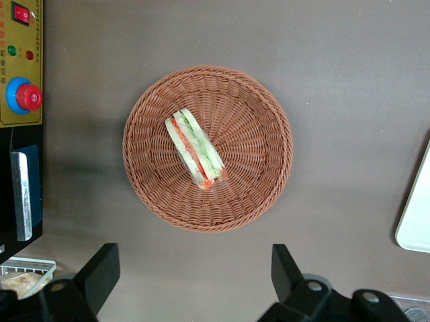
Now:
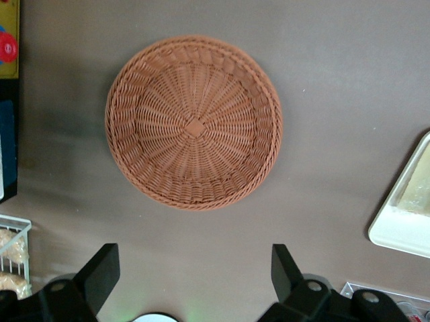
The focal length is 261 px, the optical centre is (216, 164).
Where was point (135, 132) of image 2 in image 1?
[151, 162]
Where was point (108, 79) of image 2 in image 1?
[123, 115]
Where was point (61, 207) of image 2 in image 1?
[84, 244]
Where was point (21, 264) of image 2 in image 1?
hidden
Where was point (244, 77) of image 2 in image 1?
[250, 97]
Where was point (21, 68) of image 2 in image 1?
[44, 114]
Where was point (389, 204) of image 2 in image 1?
[411, 205]
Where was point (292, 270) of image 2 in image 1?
on the gripper
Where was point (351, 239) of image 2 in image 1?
[379, 246]
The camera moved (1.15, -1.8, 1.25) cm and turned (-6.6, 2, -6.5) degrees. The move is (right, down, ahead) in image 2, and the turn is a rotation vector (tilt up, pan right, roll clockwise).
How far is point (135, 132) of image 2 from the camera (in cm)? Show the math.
Same point in image 1: (151, 162)
Lens distortion: small
Without the rotation = (151, 162) rotated by (6.6, -2, 6.5) degrees = (143, 124)
Shift in x = 143 - 135 = 8 px, too small to triangulate
Estimated depth ≈ 47.9 cm
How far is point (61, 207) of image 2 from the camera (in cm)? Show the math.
Same point in image 1: (84, 244)
Lens distortion: small
Without the rotation = (84, 244) rotated by (6.6, -2, 6.5) degrees = (69, 198)
Shift in y = 198 - 207 = -9 px, too small to triangulate
Estimated depth ≈ 55.7 cm
